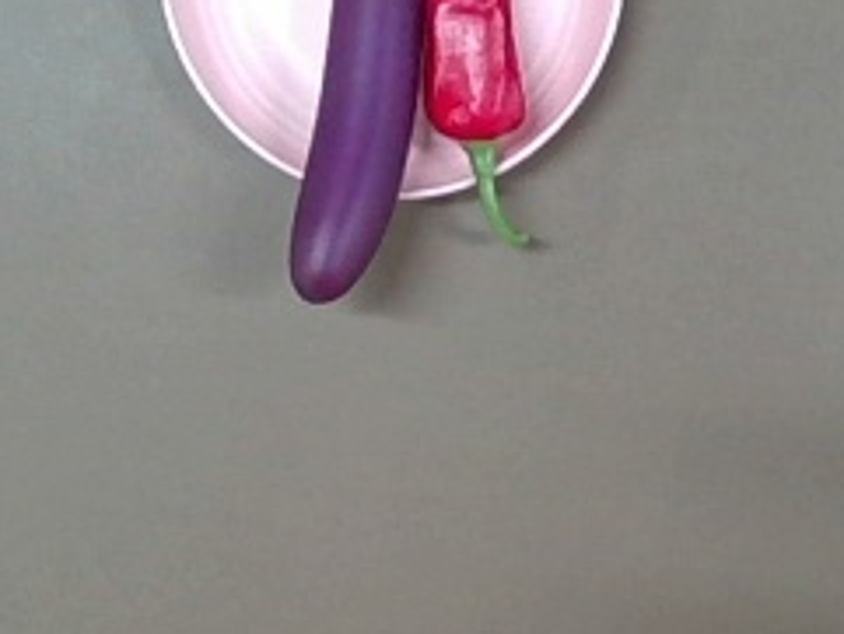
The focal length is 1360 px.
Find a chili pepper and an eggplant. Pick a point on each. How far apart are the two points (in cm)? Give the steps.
Chili pepper: pixel (474, 85), depth ≈ 55.9 cm
Eggplant: pixel (372, 61), depth ≈ 54.6 cm
Offset across the image ≈ 4.1 cm
Depth offset = 55.9 - 54.6 = 1.3 cm
Distance = sqrt(offset across the image^2 + depth offset^2) = sqrt(4.1^2 + 1.3^2) = 4.3 cm
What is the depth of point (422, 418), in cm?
63.2
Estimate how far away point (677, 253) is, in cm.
62.2
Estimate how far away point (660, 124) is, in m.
0.614
